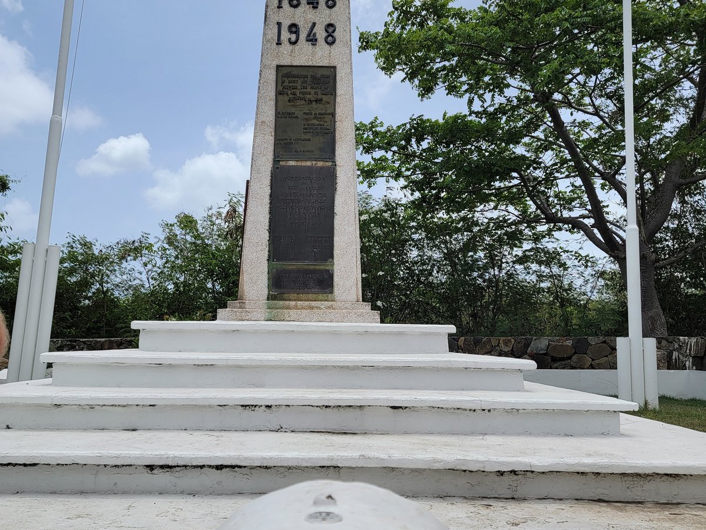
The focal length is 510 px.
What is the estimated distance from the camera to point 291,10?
19.6 ft

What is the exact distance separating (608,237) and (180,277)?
8.29m

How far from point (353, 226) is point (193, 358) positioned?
2.59m

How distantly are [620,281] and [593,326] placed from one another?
1360mm

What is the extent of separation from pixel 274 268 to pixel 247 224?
22.6 inches

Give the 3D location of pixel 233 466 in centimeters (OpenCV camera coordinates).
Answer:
(-56, 95, 240)

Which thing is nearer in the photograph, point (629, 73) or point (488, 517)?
point (488, 517)

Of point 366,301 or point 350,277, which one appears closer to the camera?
point 350,277

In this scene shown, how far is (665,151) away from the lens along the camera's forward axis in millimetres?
9062

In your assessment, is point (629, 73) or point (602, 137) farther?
point (602, 137)

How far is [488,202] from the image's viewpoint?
10.8 m

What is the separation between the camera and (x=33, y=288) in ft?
15.5

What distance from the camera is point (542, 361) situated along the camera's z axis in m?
8.73

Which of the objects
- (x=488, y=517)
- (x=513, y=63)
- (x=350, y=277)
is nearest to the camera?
(x=488, y=517)

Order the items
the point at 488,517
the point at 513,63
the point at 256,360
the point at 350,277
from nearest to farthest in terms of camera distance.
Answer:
the point at 488,517 < the point at 256,360 < the point at 350,277 < the point at 513,63

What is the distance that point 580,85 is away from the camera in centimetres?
1005

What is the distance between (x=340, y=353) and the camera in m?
4.14

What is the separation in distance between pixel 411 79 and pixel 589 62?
3.45 meters

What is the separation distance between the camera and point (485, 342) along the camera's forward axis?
8852mm

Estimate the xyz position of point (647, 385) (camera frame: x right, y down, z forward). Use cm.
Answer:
(333, 136, 575)

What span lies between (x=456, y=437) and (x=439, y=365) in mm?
734

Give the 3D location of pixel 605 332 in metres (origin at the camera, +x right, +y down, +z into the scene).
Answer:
(4.70, 1.26, 9.50)

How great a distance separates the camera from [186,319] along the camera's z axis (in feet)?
29.2
